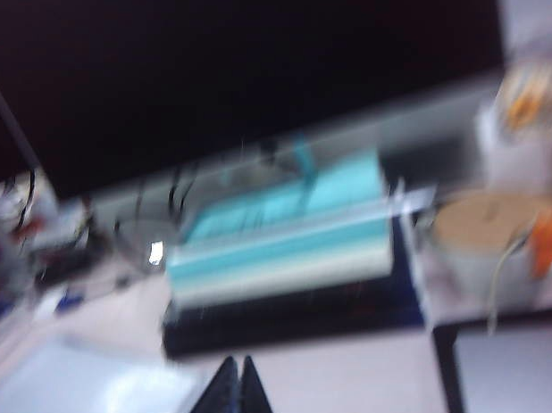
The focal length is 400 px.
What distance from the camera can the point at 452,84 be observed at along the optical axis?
1.293ft

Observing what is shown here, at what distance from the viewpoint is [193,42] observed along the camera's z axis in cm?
40.6

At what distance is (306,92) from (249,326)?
9.98 inches

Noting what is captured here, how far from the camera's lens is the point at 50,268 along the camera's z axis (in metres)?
0.786

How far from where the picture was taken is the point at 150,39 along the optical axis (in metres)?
0.410

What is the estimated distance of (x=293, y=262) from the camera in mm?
433

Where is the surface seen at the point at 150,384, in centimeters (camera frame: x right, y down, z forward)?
(-13.7, 19.5, 45.0)

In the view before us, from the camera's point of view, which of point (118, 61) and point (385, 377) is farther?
point (118, 61)

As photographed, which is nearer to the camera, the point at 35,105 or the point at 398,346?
the point at 398,346

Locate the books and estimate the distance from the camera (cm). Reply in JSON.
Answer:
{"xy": [285, 250], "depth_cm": 43.2}

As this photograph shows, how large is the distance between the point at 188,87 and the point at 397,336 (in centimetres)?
32.8

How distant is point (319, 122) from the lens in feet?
1.401

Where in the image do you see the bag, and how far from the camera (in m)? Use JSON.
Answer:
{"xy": [87, 388], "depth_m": 0.481}

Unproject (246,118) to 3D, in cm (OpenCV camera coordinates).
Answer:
(-3.2, -9.5, 43.5)

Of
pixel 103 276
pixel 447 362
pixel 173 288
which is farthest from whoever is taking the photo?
pixel 103 276

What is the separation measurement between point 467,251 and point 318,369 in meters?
0.175

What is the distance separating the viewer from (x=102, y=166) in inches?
19.08

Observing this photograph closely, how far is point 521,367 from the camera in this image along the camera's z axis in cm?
29.2

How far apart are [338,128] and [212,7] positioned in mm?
171
